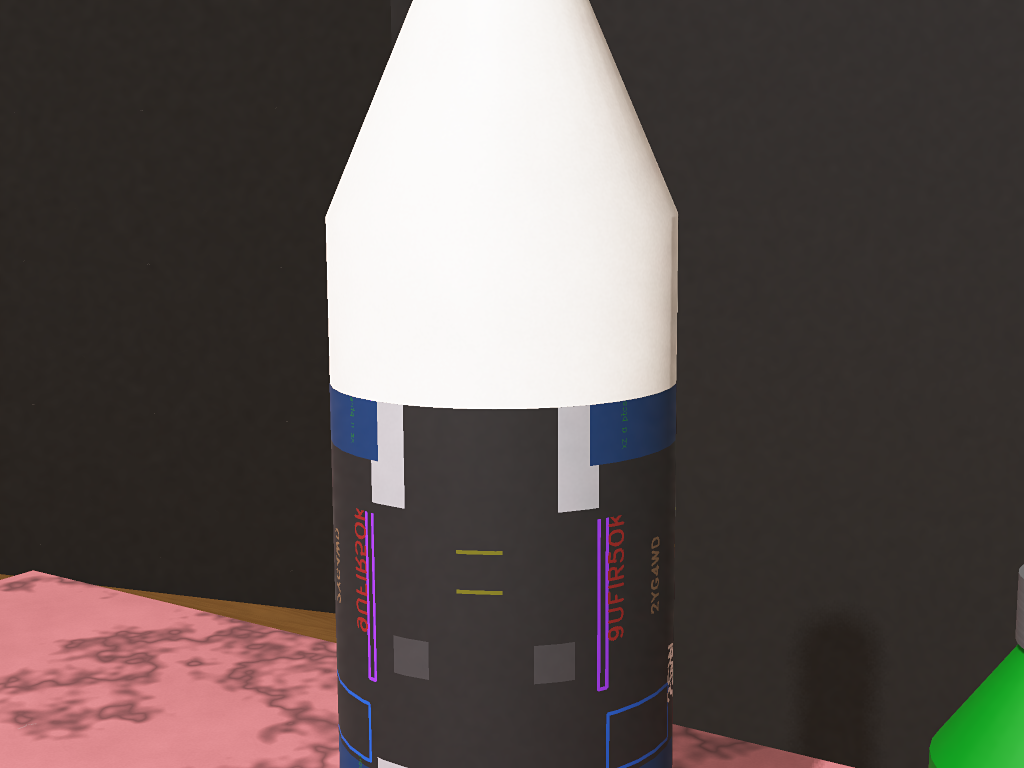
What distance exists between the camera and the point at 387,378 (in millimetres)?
292

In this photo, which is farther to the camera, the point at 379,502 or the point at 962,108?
the point at 962,108

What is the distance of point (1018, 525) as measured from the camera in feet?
2.413

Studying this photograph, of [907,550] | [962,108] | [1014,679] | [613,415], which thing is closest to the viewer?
[1014,679]

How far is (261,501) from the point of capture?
3.156 meters

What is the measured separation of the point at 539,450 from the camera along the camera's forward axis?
0.942 ft

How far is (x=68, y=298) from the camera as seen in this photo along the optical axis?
325.2 cm

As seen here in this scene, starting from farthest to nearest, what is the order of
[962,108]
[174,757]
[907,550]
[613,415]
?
[907,550]
[962,108]
[174,757]
[613,415]

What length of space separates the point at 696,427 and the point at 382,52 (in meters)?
2.207

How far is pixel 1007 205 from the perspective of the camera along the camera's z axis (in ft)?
2.353

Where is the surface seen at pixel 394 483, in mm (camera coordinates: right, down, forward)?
(-24, 20, 295)

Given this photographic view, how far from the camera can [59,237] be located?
10.616 ft

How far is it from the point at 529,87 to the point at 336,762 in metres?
0.276

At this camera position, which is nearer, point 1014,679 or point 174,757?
point 1014,679

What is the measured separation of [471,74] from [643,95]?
1.800 feet

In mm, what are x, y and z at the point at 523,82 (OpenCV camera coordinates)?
(2, -59, 287)

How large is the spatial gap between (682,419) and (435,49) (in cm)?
56.1

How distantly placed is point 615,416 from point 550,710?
0.061 m

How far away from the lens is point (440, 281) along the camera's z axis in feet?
0.929

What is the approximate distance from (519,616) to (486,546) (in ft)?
0.052

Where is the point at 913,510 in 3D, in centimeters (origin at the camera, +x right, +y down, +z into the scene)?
(21.0, 6.6, 76.5)

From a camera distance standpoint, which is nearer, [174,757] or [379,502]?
[379,502]

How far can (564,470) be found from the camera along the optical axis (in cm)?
28.9
